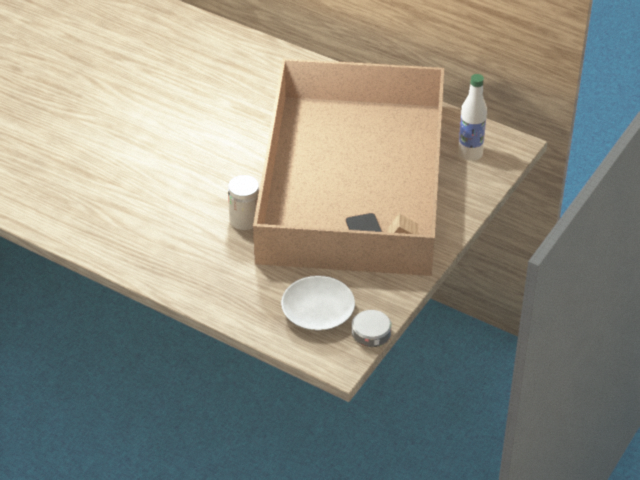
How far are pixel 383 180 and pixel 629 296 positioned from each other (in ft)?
2.12

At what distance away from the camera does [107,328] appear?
4584 millimetres

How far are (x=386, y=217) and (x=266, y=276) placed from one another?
1.094 ft

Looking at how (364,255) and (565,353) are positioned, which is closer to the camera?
(565,353)

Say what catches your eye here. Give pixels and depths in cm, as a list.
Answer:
- bottle (473,121): 373.2 cm
- can (371,328): 337.7 cm

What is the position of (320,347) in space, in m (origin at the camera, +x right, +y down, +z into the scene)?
(0.001, 0.231, 3.385)

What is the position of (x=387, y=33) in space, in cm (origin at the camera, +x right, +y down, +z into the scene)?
(17.6, -53.8, 411.0)

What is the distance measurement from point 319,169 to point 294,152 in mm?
86

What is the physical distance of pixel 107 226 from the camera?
3.65m

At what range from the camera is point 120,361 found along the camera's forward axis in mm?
4493

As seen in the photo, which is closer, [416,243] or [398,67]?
[416,243]

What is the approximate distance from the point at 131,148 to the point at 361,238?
2.292 feet

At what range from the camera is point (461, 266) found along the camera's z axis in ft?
14.80

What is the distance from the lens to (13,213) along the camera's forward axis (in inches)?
144.89

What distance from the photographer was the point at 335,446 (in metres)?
4.28

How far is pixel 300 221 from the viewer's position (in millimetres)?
3659

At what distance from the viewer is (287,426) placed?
432.7 centimetres

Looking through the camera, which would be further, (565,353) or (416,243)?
(416,243)
